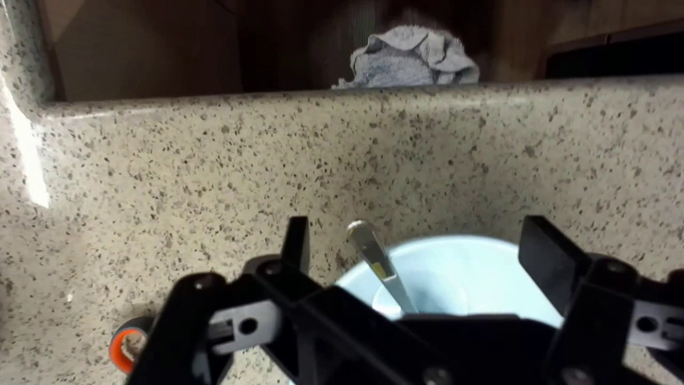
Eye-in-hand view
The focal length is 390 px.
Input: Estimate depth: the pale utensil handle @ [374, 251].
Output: 0.196 metres
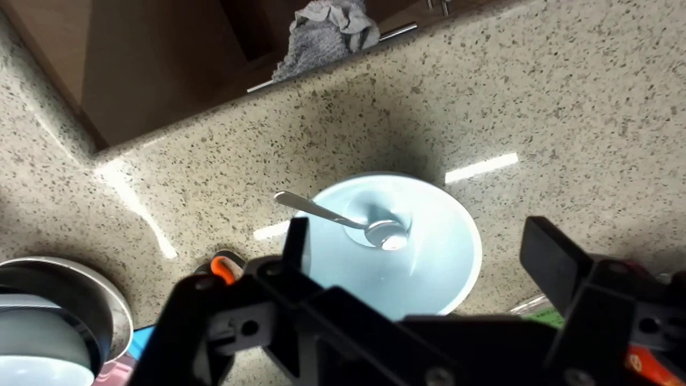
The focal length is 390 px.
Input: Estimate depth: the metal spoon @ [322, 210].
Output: 0.341 metres
